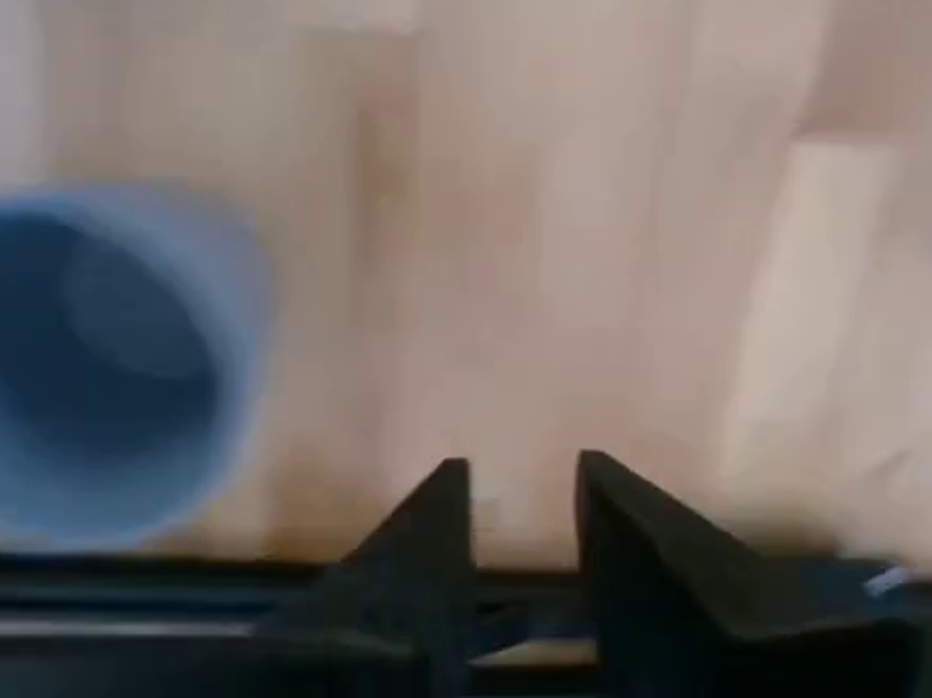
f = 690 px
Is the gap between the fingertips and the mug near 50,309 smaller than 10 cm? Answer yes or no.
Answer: No.
